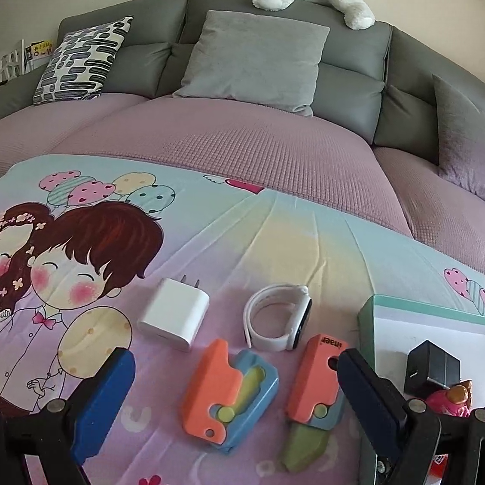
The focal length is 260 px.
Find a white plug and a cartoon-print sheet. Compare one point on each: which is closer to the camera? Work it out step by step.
White plug: pixel (176, 309), depth: about 18.6 cm
Cartoon-print sheet: pixel (43, 278), depth: about 20.9 cm
Depths: 18.6 < 20.9
Closer to the camera: white plug
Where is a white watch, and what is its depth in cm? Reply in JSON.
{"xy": [284, 294], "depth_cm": 21.7}
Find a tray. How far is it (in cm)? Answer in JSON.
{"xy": [451, 330], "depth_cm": 21.8}
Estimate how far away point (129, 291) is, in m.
0.21
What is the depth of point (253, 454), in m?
0.15
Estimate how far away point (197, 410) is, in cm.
14.9
